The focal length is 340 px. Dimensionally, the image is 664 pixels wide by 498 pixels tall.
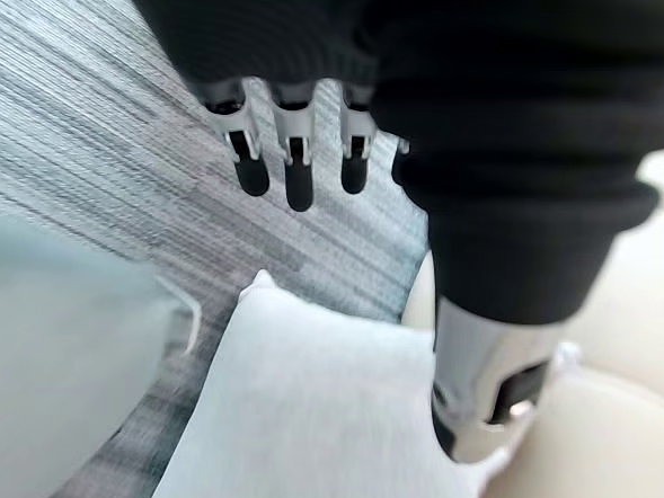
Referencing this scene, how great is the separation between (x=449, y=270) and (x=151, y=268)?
45.7cm

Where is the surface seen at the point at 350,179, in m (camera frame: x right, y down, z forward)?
(0.009, -0.036, 0.180)

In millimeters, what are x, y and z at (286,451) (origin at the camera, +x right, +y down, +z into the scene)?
(-39, 173, 285)

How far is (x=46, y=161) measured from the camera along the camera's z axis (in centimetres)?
40.7

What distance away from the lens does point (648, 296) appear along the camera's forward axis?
0.318 m

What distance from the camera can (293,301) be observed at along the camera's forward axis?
0.420 m

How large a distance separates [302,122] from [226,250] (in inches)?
14.95

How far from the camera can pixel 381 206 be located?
2.129 ft

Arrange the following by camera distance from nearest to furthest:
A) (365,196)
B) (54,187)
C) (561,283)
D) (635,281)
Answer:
(561,283), (635,281), (54,187), (365,196)

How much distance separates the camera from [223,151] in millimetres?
515

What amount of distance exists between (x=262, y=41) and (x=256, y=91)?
1.795 feet

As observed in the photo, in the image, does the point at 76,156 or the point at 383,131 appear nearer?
the point at 383,131

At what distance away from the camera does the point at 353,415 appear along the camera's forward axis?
27.5 cm

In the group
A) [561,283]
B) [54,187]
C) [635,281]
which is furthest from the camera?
[54,187]

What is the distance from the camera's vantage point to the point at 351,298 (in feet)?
1.910

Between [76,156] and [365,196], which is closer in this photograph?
[76,156]

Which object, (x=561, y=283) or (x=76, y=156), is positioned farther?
(x=76, y=156)

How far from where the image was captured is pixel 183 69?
81 mm

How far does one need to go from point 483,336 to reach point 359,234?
1.795 feet

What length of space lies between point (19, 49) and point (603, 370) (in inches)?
28.00

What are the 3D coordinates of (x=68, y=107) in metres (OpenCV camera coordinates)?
(-0.325, -0.174, 0.427)

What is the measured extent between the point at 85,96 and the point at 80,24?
0.099 metres

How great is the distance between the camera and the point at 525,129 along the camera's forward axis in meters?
0.048
